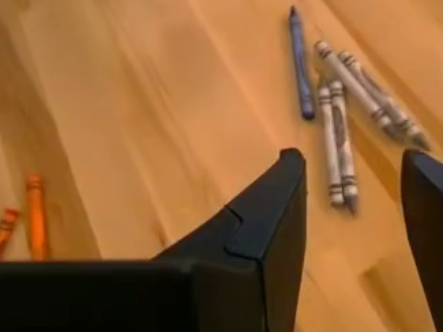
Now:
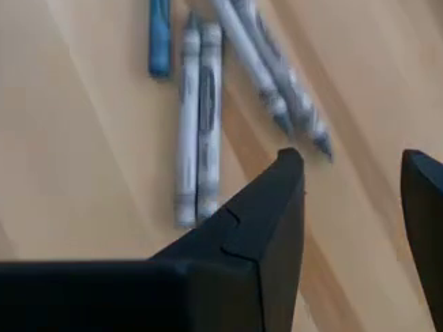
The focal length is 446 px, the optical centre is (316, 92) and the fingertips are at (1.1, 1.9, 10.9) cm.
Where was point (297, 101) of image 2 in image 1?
[397, 116]
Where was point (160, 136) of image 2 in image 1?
[313, 153]
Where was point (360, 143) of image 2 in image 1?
out of view
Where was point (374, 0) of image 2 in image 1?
[441, 43]
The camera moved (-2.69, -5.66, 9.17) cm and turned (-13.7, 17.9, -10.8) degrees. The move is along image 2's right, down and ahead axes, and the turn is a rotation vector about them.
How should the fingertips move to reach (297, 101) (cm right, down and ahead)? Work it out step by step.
Same point in image 1: (397, 116)
Lens distortion: small
With the camera's turn undone = (397, 116) rotated by (13.7, -17.9, 10.8) degrees = (261, 10)
Parallax in y = 10 - 101 = -91 px
Pixels from centre = 10 - 92 = -82 px
Depth = (focal length * move down - pixels from centre * move ahead) / parallax = (446 * (-5.66) - (-82) * 9.17) / (-91) = (-2524.36 - (-751.94)) / (-91) = -1772.42 / (-91) = 19.5 cm
Right of the camera = (x - centre x) * depth / focal length = (297 - 316) * 19.5 / 446 = -0.8 cm
Down from the camera = (y - centre y) * depth / focal length = (101 - 92) * 19.5 / 446 = 0.4 cm
Offset = (right, down, depth) - fingertips = (-0.8, 0.4, 19.5) - (1.1, 1.9, 10.9) = (-1.9, -1.5, 8.6) cm
If I closed now, would that point be between the fingertips? no
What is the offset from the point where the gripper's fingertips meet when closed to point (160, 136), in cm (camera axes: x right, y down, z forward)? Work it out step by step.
Same point in image 1: (313, 153)
Lens distortion: small
With the camera's turn undone = (313, 153) rotated by (13.7, -17.9, 10.8) degrees = (167, 30)
Parallax in y = 30 - 136 = -106 px
Pixels from centre = 30 - 92 = -62 px
Depth = (focal length * move down - pixels from centre * move ahead) / parallax = (446 * (-5.66) - (-62) * 9.17) / (-106) = (-2524.36 - (-568.54)) / (-106) = -1955.82 / (-106) = 18.5 cm
Right of the camera = (x - centre x) * depth / focal length = (160 - 316) * 18.5 / 446 = -6.5 cm
Down from the camera = (y - centre y) * depth / focal length = (136 - 92) * 18.5 / 446 = 1.8 cm
Offset = (right, down, depth) - fingertips = (-6.5, 1.8, 18.5) - (1.1, 1.9, 10.9) = (-7.6, -0.1, 7.6) cm
If I closed now, would that point be between the fingertips? no
